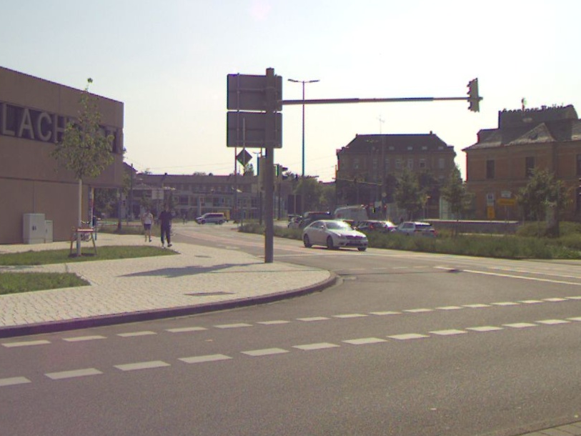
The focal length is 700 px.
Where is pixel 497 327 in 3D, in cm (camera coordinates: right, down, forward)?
(250, 129, 936)

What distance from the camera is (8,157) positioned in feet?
97.3

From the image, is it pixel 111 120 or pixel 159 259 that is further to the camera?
pixel 111 120

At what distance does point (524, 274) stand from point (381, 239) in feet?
75.8

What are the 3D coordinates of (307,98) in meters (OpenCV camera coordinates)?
(0.53, -3.88, 24.09)

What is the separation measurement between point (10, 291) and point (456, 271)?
11.2 m

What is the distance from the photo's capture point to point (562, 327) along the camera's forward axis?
9476 mm

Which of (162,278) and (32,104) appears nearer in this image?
(162,278)

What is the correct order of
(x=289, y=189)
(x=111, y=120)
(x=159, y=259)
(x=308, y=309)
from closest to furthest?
(x=308, y=309), (x=159, y=259), (x=111, y=120), (x=289, y=189)

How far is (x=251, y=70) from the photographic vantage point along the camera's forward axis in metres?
23.7

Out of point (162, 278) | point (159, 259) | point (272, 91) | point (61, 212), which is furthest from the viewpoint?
point (61, 212)

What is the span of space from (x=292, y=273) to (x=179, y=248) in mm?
10324

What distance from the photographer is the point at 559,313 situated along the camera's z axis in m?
11.1

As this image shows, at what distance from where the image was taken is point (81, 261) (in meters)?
19.4

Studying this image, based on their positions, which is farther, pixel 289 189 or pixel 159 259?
pixel 289 189

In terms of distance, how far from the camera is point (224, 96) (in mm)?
23397

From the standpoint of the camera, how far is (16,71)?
30.1 metres

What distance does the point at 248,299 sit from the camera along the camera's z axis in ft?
39.8

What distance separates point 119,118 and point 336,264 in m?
22.4

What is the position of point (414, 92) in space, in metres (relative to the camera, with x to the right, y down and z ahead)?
(4.26, -4.26, 25.81)

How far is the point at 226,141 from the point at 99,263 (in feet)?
21.9

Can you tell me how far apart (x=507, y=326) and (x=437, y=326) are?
0.88 m

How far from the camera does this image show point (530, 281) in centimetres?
1630
